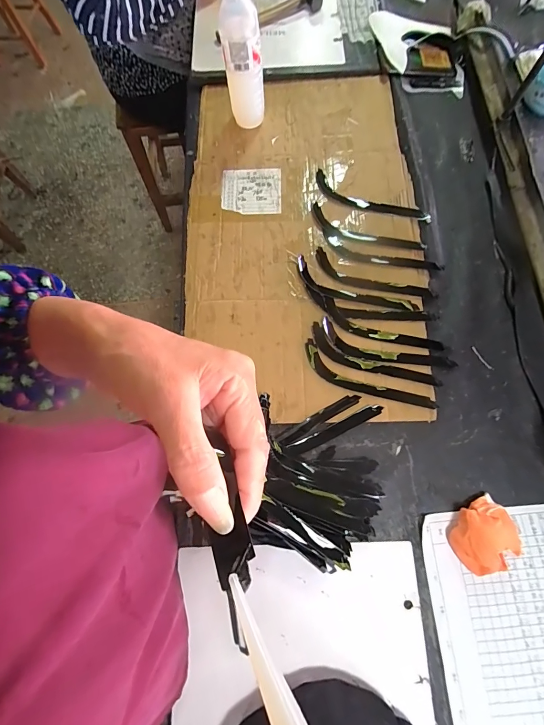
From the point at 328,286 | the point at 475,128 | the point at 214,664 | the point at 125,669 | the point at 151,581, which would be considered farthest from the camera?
the point at 475,128

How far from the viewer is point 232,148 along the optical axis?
720 millimetres

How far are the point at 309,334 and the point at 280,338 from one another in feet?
0.159

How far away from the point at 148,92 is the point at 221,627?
50.23 inches

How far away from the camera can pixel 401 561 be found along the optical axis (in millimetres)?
480

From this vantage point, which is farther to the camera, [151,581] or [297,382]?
[297,382]

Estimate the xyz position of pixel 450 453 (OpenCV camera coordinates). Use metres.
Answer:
(0.262, 0.134, 0.525)

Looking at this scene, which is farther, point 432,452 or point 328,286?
point 328,286

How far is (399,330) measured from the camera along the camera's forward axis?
582mm

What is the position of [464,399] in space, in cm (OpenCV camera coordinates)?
(29.6, 5.7, 54.9)

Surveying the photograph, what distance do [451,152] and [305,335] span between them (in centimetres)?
48.6

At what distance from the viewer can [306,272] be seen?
619mm

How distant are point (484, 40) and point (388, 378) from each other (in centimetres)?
72.9

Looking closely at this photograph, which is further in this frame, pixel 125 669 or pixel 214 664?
pixel 214 664

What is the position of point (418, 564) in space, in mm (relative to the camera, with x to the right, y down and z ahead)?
(200, 276, 489)

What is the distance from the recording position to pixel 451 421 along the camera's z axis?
1.763ft

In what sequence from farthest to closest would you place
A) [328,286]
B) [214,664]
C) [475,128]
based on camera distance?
[475,128] > [328,286] > [214,664]

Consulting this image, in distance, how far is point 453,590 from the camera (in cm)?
47.6

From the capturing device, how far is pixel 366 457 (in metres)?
0.529

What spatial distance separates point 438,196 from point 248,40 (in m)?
0.418

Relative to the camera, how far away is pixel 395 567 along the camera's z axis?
48.0 centimetres

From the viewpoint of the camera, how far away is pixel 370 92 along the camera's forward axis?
0.744 meters

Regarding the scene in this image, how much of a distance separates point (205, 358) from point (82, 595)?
0.212 metres
